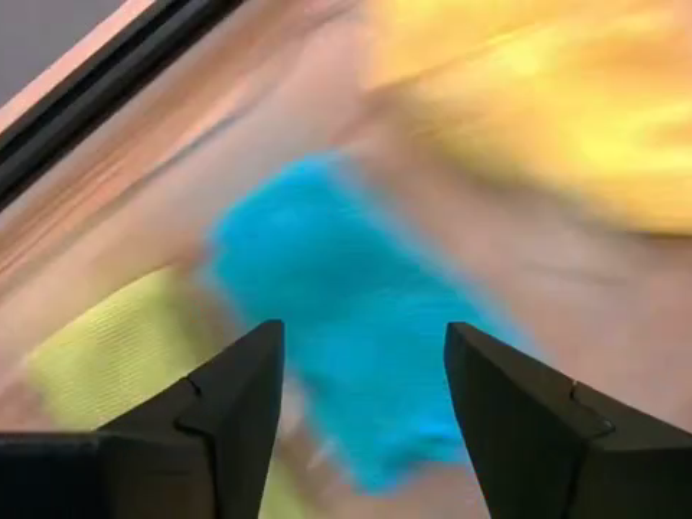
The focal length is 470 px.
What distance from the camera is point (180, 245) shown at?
0.846 feet

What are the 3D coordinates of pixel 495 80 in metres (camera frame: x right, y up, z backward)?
(0.077, 0.093, -0.244)

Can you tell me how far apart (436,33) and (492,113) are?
53 millimetres

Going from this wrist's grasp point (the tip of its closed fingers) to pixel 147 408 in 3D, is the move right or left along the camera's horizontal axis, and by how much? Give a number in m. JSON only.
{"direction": "left", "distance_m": 0.034}

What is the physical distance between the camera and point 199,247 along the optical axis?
25.8cm

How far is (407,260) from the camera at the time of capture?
0.25 m

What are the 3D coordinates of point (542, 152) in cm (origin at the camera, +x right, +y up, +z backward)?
(10.0, 5.5, -24.1)

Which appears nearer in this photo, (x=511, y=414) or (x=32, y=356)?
(x=511, y=414)

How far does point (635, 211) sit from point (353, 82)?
16.2 centimetres

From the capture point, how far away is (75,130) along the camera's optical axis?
251mm

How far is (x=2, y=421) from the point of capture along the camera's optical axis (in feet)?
0.83

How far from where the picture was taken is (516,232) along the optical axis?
25.8 cm

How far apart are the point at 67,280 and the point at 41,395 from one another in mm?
67

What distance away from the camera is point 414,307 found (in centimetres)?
24.5

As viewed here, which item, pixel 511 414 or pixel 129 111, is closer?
pixel 511 414

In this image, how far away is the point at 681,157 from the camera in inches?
9.27

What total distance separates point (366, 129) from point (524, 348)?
0.482 feet

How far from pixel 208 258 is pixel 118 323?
0.06 m

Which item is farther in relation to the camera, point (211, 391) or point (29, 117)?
point (29, 117)

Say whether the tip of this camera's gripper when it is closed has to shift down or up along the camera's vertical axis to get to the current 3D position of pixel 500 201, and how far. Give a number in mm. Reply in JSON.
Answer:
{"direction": "up", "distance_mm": 52}

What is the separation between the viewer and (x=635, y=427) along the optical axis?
0.199ft

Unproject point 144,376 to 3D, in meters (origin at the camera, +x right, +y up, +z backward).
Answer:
(-0.111, -0.065, -0.253)

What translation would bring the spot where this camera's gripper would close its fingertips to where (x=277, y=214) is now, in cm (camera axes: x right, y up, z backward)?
(-4.3, 4.4, -14.0)

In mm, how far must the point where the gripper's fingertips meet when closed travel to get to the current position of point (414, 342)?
139
